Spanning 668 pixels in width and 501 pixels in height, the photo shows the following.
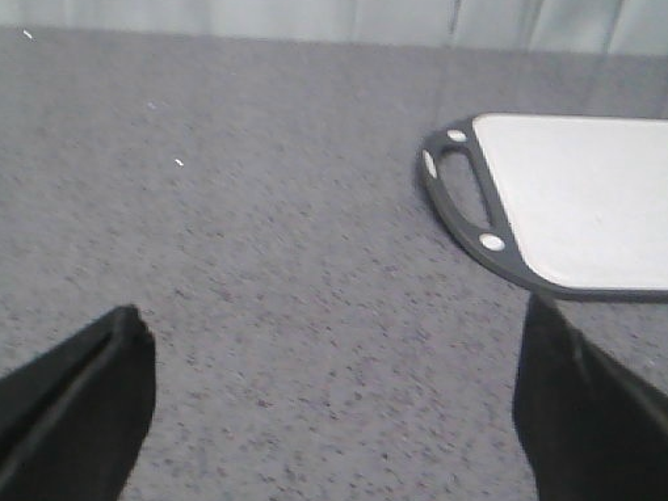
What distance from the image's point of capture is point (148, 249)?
1.377 feet

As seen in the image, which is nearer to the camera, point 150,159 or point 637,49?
point 150,159

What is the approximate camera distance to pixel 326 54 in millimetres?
691

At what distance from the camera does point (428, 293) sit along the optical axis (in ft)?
1.317

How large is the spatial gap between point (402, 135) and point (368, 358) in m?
0.255

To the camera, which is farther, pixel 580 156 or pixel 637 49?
pixel 637 49

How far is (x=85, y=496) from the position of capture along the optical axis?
90 millimetres

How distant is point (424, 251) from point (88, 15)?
496 mm

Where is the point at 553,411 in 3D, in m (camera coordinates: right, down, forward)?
(0.034, 0.025, 0.102)

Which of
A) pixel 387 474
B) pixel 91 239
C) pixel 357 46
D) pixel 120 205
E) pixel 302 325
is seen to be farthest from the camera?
pixel 357 46

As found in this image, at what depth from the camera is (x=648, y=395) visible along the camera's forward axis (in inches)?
3.27

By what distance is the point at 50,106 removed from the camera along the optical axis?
56.3cm

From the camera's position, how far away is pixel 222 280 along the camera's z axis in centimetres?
40.2

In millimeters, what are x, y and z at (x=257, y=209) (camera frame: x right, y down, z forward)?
(-54, -30, 459)

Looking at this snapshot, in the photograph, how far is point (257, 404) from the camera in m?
0.332

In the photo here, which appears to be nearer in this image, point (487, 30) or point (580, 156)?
point (580, 156)

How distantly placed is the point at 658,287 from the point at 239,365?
263 millimetres

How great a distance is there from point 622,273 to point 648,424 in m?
0.367

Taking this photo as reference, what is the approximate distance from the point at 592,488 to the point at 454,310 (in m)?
0.305

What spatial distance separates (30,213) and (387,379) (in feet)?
0.884

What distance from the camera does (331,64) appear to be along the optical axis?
0.669 meters

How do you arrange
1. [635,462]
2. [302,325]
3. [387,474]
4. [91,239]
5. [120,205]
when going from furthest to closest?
[120,205]
[91,239]
[302,325]
[387,474]
[635,462]

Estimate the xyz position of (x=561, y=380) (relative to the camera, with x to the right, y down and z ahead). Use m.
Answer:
(0.035, 0.020, 0.100)
